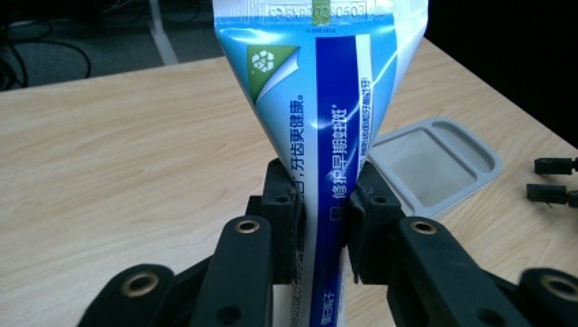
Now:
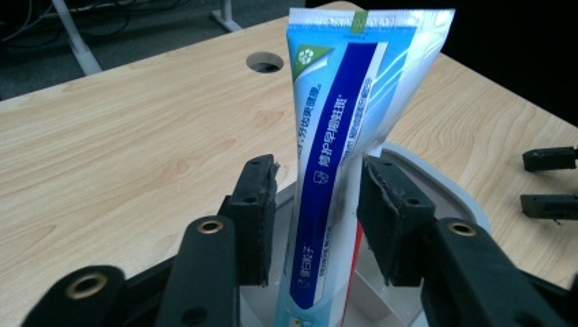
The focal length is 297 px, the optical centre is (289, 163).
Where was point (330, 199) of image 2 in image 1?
moved
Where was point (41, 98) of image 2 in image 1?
[202, 65]
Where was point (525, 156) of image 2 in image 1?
[536, 161]
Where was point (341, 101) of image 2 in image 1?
moved
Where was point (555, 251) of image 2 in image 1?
[543, 224]
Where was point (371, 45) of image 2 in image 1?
moved
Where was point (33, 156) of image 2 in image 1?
[204, 100]
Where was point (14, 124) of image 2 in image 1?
[189, 79]
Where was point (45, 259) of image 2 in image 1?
[222, 160]
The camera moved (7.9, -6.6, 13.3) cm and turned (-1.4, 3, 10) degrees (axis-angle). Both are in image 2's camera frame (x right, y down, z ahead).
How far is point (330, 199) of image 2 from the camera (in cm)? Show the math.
Same point in image 1: it moved, so can't triangulate
Depth by eye ≈ 10.5 cm
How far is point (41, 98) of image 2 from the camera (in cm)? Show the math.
Same point in image 1: (202, 65)
Lens distortion: small
Corrected for the turn = (202, 65) rotated by (1.4, -3, -10) degrees = (167, 73)
Parallax in x = 167 - 41 = 126 px
Pixels from centre = 167 - 289 = -122 px
Depth = (focal length * move right - pixels from centre * move ahead) / parallax = (297 * 7.9 - (-122) * 13.3) / 126 = (2346.3 - (-1622.6)) / 126 = 3968.9 / 126 = 31.5 cm
